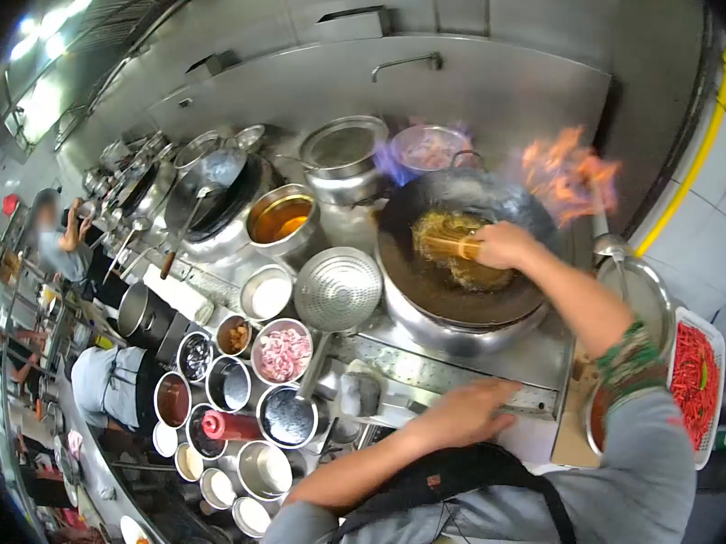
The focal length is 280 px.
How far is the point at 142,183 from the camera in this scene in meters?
1.349

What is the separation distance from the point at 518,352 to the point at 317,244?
66.7 centimetres

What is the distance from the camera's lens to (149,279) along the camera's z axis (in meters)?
0.982

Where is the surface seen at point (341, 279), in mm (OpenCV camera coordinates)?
(-60, 20, 778)

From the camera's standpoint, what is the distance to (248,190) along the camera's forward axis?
100.7cm

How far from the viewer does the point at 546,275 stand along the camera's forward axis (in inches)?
13.24

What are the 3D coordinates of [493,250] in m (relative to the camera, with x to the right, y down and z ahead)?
(0.204, -0.034, 0.405)

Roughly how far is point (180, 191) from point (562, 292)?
1404 mm

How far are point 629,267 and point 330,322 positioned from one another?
2.643 ft

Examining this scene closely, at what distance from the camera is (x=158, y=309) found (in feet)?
4.013

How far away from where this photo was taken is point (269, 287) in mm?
868

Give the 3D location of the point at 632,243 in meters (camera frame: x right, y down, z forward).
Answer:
(0.725, -0.081, 0.483)

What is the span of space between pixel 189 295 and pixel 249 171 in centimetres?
53.7

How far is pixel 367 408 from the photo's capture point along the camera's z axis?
0.580m

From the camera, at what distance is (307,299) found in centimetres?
76.8

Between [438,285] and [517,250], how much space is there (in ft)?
1.007

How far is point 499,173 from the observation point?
702 millimetres
